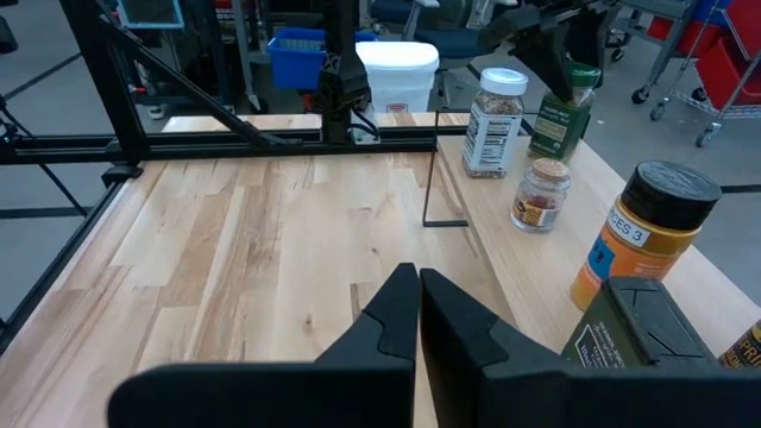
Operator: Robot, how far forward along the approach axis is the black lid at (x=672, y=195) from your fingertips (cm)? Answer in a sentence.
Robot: Moving straight along its axis, the tool tip reaches the level of the black lid at (x=672, y=195) after 10.8 cm.
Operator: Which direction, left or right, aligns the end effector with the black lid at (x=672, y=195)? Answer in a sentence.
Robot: Measured against the claw, the black lid at (x=672, y=195) lies right.
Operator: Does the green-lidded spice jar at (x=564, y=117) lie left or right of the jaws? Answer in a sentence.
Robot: Relative to the gripper, the green-lidded spice jar at (x=564, y=117) is on the right.
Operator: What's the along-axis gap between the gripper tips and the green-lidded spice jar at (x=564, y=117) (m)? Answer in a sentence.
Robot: Along where the gripper points, the separation between its tips and the green-lidded spice jar at (x=564, y=117) is 0.339 m.
